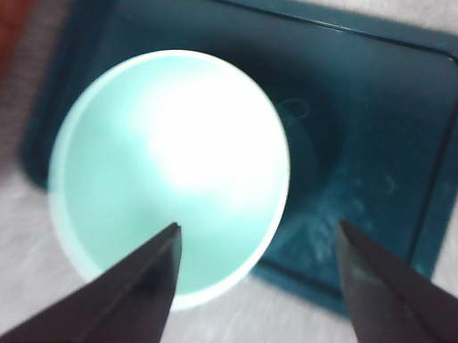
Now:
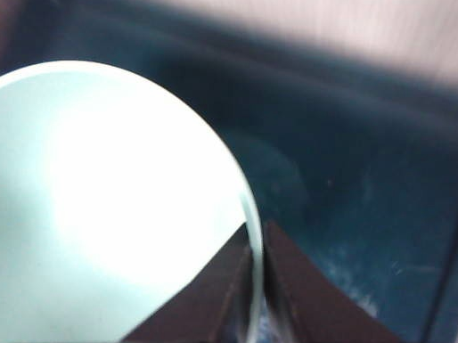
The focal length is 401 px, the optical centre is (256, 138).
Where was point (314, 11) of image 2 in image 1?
out of view
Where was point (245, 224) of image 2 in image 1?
moved
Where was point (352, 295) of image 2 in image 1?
[358, 206]
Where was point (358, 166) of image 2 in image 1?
[360, 104]
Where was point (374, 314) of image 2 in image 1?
[376, 221]
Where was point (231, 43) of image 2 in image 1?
[256, 13]
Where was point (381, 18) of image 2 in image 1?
out of view
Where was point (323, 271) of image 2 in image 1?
[334, 189]
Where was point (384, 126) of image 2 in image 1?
[380, 72]
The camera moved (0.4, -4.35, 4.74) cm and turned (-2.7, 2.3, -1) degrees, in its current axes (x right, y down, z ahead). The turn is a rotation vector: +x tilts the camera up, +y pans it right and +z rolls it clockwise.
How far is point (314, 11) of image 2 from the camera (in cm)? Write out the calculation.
Same point in image 1: out of view, so can't triangulate
Depth ≈ 20.3 cm
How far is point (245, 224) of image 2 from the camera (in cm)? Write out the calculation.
Same point in image 1: it moved, so can't triangulate
Depth ≈ 11.4 cm
